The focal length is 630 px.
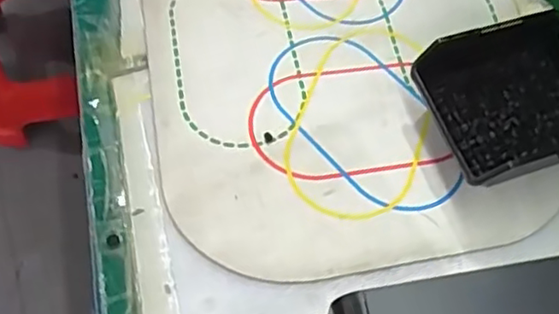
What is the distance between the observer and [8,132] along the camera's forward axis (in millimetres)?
1333

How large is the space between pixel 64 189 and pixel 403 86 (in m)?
0.994

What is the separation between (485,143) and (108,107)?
0.304m

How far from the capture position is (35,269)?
1.405 metres

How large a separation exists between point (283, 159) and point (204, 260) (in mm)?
101

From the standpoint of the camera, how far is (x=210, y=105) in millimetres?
534

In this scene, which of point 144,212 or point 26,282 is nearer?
point 144,212

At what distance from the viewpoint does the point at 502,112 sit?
49.4cm

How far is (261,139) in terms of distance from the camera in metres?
0.506

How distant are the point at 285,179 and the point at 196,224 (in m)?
0.075

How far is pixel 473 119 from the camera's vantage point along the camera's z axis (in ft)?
1.602

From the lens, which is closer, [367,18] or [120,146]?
[120,146]

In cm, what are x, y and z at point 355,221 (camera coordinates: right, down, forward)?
(5.7, 4.8, 47.3)

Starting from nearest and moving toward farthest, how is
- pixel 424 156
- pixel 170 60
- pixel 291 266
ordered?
pixel 291 266
pixel 424 156
pixel 170 60

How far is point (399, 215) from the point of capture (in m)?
0.477

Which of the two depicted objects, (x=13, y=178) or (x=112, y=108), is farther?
(x=13, y=178)

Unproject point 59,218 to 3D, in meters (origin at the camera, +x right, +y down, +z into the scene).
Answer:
(-0.461, 0.129, 1.376)

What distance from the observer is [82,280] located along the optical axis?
4.616ft

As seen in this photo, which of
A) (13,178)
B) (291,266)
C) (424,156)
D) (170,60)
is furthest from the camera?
(13,178)

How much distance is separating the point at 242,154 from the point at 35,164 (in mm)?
961

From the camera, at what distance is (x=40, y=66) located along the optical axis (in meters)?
1.563

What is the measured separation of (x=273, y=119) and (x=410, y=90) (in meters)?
0.123

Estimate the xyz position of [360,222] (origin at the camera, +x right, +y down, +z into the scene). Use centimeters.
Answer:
(6.1, 4.9, 47.3)
